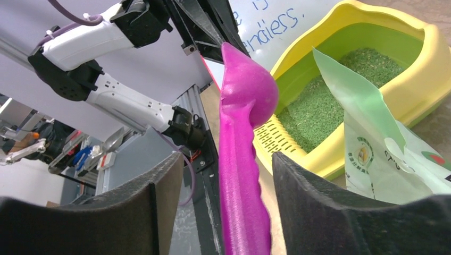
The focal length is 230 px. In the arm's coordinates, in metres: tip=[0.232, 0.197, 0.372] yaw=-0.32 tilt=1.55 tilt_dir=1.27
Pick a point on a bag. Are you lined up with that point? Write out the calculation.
Bag: pixel (395, 183)
Spot straight below the gripper: (347, 246)
Offset right in the image ≈ 0.089 m
Offset up in the image ≈ 0.011 m
Image right, in the arm's axes = (cos(yaw), sin(yaw)) = (cos(-0.32), sin(-0.32)) = (0.949, -0.315)
Image up, in the arm's axes = (-sin(yaw), cos(yaw)) = (0.315, 0.949)
Move = offset right × image right + offset up × image up = 0.089 × (0.949, -0.315) + 0.011 × (0.315, 0.949) = (0.088, -0.018) m
Goal = tip + move = (0.232, 0.197) + (0.088, -0.018) = (0.320, 0.179) m
Length of the move = √(0.088² + (-0.018)²) = 0.090 m
Lined up (within 0.02 m)? 0.090 ≥ 0.02, so no
